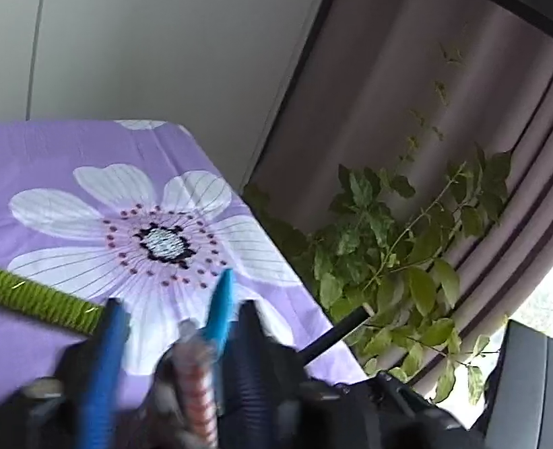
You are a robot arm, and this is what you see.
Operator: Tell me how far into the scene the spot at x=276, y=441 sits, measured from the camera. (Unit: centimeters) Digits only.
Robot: 7.6
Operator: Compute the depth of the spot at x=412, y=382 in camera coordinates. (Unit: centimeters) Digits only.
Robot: 78.5
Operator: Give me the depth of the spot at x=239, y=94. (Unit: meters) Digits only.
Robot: 0.823
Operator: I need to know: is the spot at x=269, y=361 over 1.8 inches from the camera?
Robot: Yes.
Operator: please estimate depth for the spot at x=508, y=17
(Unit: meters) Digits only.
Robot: 0.546
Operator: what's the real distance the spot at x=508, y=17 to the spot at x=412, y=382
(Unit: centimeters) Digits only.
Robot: 69.8
